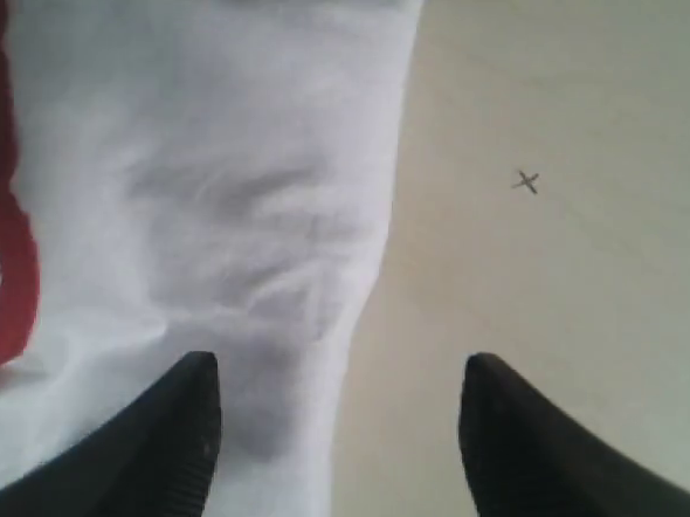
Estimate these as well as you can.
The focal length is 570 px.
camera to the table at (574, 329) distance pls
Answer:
216mm
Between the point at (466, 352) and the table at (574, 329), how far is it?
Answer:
41mm
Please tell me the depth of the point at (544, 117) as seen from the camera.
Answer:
206mm
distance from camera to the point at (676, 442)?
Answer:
222mm
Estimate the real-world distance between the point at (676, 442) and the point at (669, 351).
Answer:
35mm
